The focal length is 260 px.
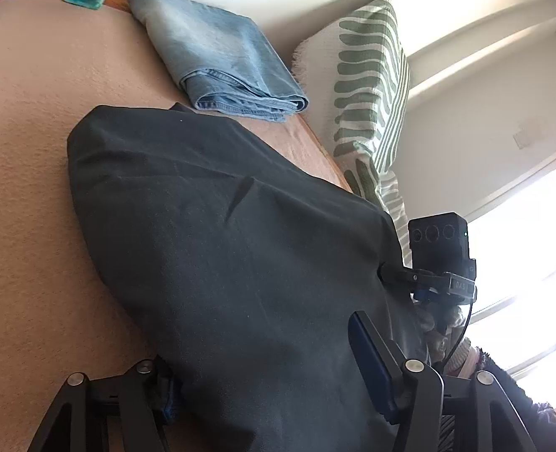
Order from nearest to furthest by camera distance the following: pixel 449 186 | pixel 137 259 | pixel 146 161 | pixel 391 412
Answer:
1. pixel 391 412
2. pixel 137 259
3. pixel 146 161
4. pixel 449 186

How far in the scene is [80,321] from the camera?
0.264 feet

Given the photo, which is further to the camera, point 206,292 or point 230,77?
point 230,77

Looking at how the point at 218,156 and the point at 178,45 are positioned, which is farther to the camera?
the point at 178,45

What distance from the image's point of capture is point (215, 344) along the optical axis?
88mm

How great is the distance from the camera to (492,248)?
1.251 meters

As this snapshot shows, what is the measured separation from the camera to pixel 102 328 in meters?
0.088

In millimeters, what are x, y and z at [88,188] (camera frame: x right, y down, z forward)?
(-87, -19, 95)

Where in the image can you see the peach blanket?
[15, 221]

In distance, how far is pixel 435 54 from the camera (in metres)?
0.848

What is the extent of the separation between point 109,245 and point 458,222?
0.284 m

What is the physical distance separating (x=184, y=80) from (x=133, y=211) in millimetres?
174

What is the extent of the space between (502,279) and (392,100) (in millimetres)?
1481

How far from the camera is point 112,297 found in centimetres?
9.8

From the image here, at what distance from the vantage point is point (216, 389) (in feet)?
0.255

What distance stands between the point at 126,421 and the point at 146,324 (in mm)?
42

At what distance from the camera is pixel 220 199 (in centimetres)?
12.9

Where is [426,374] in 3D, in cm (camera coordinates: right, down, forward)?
(4.7, 4.6, 6.2)

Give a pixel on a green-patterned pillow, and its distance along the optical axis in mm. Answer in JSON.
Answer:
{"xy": [367, 78], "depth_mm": 509}
